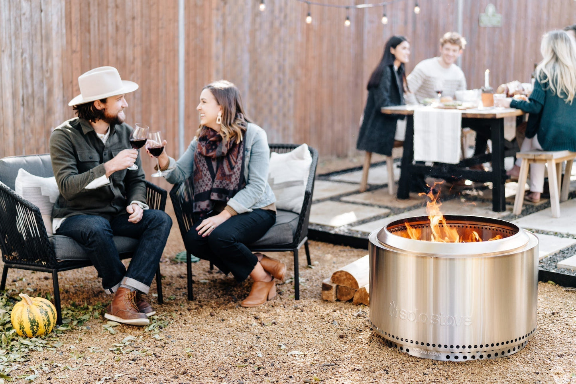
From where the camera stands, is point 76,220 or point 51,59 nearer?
point 76,220

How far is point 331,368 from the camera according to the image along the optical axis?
2.63 metres

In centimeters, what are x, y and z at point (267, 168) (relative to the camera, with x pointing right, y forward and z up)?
(-11, 346, 13)

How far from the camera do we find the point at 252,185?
340 centimetres

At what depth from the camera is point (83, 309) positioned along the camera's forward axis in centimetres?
332

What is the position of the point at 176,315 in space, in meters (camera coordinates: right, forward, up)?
(-0.56, 3.23, -0.62)

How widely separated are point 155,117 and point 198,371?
3.54 meters

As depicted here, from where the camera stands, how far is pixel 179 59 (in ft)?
19.3

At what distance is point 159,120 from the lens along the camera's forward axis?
19.1 ft

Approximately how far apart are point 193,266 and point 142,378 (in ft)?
5.13

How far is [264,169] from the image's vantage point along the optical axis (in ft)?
11.3

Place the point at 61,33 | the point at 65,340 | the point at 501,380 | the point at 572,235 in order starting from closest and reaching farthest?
the point at 501,380
the point at 65,340
the point at 572,235
the point at 61,33

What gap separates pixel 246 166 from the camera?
346cm

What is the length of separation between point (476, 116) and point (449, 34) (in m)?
1.26

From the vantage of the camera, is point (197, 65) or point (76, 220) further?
point (197, 65)

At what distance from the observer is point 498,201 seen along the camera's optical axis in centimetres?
500

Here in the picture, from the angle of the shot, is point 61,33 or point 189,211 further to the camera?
point 61,33

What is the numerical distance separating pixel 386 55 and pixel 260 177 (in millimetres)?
2707

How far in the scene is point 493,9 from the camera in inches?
364

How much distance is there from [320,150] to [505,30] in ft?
11.5

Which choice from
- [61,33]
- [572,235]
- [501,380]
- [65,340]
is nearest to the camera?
[501,380]

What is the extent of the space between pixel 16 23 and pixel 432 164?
364 centimetres

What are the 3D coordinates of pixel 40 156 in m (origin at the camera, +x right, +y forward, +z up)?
(-1.37, 3.53, 0.19)
